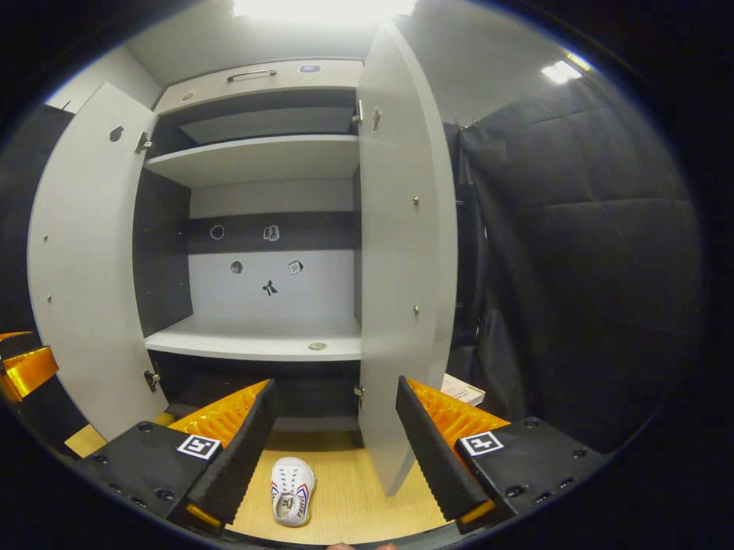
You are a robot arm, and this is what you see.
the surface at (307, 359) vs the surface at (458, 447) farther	surface at (307, 359)
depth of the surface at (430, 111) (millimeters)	146
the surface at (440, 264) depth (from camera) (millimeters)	155
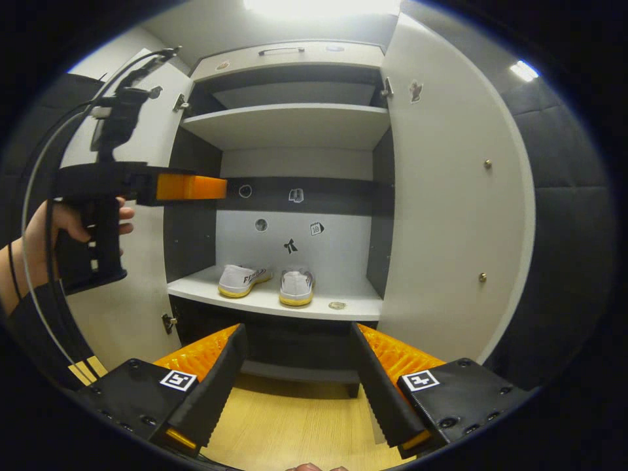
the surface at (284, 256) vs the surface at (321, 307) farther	surface at (284, 256)
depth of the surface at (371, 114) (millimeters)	357
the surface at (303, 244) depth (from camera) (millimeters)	621
